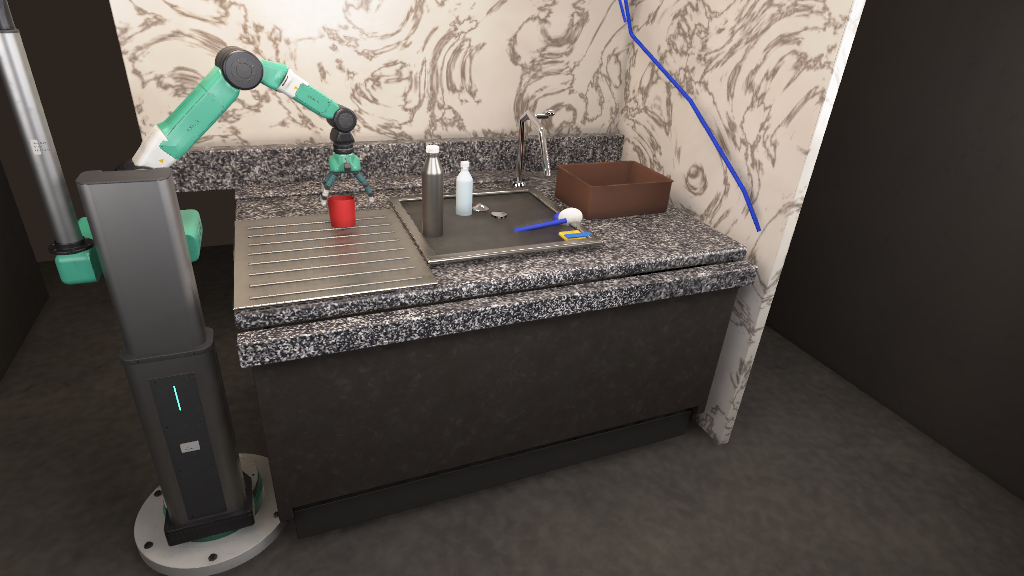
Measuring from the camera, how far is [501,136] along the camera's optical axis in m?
2.58

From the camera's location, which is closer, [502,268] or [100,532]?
[502,268]

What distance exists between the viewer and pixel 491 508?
2058mm

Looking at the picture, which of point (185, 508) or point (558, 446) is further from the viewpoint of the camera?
point (558, 446)

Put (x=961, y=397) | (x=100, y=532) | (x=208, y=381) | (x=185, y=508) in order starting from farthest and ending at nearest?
(x=961, y=397) > (x=100, y=532) > (x=185, y=508) > (x=208, y=381)

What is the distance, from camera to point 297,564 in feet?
5.96

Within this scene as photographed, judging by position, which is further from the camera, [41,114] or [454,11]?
[454,11]

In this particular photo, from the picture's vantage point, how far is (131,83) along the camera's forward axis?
1984 mm

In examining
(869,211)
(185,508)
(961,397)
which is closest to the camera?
(185,508)

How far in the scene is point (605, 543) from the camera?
6.420ft

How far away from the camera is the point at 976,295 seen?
230.2 cm

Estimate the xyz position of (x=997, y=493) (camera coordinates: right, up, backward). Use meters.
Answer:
(1.916, -0.811, -2.274)

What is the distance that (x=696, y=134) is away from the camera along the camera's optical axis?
2.30 m

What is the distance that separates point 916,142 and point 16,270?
4156 mm

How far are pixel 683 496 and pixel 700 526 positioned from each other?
0.14 meters

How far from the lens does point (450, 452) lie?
187.7 centimetres

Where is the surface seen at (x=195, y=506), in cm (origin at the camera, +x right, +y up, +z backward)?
(-94.9, -65.5, -172.8)

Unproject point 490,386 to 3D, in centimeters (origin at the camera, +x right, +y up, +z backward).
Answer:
(-6.8, -31.0, -181.3)

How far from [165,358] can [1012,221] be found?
2.88 meters

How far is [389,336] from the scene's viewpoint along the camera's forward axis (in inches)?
60.62

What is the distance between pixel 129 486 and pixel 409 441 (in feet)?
3.59

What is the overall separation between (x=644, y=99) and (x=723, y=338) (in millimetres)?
1136

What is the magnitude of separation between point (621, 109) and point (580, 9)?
50.0 centimetres
